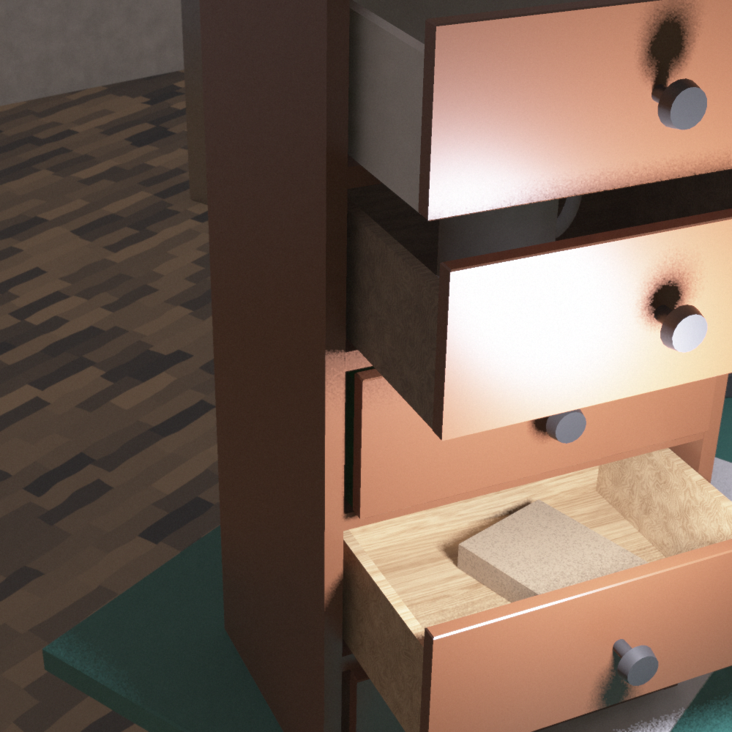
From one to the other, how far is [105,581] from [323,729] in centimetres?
150.4

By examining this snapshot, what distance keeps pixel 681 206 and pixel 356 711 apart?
43.0cm

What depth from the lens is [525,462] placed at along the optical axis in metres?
0.99

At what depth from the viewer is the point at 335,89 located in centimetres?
81.0

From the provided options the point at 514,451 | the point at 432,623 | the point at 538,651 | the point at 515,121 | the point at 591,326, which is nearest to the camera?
the point at 515,121

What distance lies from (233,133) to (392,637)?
0.35 metres

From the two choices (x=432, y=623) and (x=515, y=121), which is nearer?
(x=515, y=121)

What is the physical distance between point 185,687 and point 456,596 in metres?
0.26

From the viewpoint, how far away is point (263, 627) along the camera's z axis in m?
1.14

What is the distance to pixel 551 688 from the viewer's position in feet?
3.09

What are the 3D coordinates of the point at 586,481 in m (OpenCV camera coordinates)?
(0.184, 0.096, 1.192)

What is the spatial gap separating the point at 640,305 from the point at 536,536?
32.8 cm

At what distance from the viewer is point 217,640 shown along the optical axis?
4.081 feet

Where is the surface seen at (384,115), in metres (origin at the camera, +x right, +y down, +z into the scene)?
(0.010, -0.139, 0.797)

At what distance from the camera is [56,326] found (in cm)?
330.1

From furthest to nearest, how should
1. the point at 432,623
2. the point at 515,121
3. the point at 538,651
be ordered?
1. the point at 432,623
2. the point at 538,651
3. the point at 515,121

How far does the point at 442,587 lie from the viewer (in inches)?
42.72

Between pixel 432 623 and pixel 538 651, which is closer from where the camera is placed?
pixel 538 651

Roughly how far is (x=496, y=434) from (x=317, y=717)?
0.856 ft

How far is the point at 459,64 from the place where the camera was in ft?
2.40

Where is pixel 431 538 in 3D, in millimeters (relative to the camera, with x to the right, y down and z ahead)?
(52, 137, 1139)

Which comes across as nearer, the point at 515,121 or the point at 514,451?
the point at 515,121

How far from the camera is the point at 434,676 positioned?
890 millimetres
